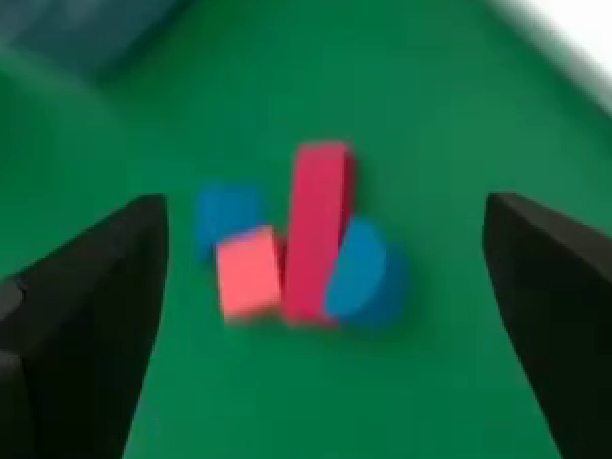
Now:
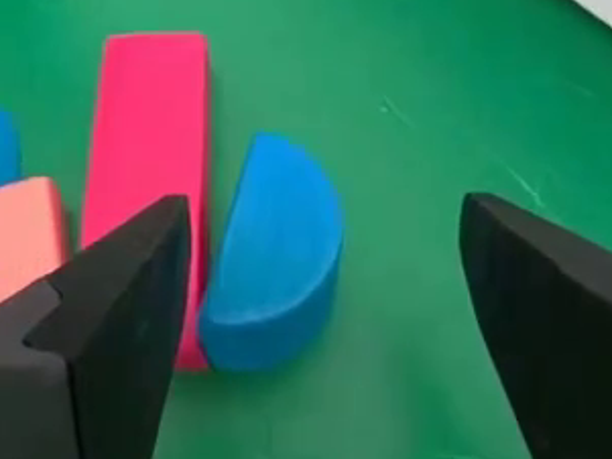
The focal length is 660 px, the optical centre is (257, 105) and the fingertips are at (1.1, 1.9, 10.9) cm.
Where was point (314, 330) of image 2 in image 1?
[394, 309]
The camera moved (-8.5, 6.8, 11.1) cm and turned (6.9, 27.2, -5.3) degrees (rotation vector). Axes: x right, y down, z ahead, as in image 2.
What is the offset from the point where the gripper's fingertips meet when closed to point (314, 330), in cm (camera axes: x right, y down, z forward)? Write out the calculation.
Same point in image 1: (394, 309)
Lens distortion: small
Corrected for the turn = (394, 309) rotated by (-6.9, -27.2, 5.3) degrees = (48, 405)
Disparity in x = 48 − 314 = -266 px
Pixels from centre = 48 − 257 = -209 px
Depth = (focal length × move right − pixels from centre × move ahead) / disparity = (660 × (-8.5) − (-209) × 11.1) / (-266) = (-5610 − (-2319.9)) / (-266) = -3290.1 / (-266) = 12.4 cm
Right of the camera = (x − centre x) × depth / focal length = (314 − 257) × 12.4 / 660 = 1.1 cm
Down from the camera = (y − centre y) × depth / focal length = (330 − 105) × 12.4 / 660 = 4.2 cm
Offset = (right, down, depth) − fingertips = (1.1, 4.2, 12.4) − (1.1, 1.9, 10.9) = (0.0, 2.3, 1.5) cm
Is that point where the fingertips would close? no
